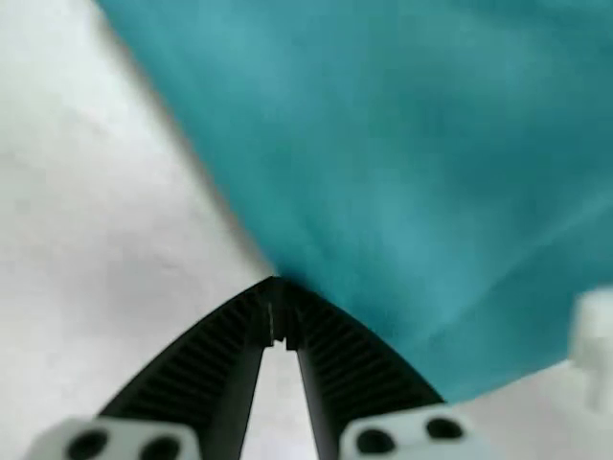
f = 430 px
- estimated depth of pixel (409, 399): 3.3 in
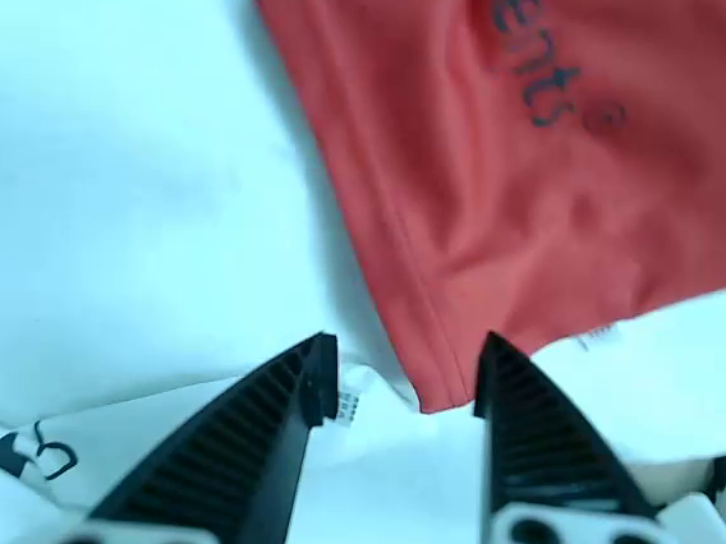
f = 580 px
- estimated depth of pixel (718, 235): 7.9 in
